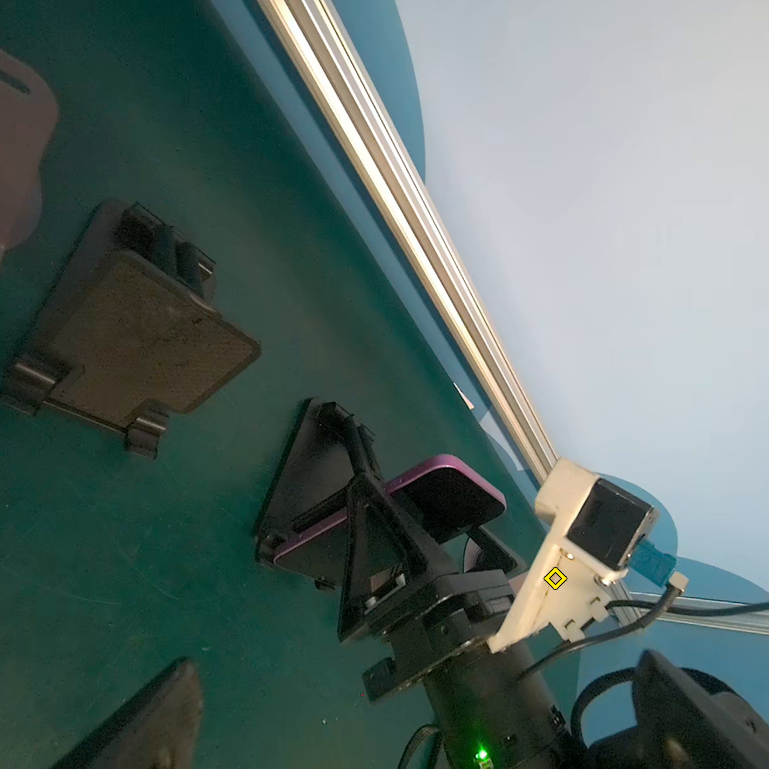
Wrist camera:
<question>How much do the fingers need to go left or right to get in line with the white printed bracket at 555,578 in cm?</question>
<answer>right by 6.5</answer>
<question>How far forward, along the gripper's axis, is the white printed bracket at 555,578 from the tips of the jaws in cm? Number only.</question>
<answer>8.3</answer>
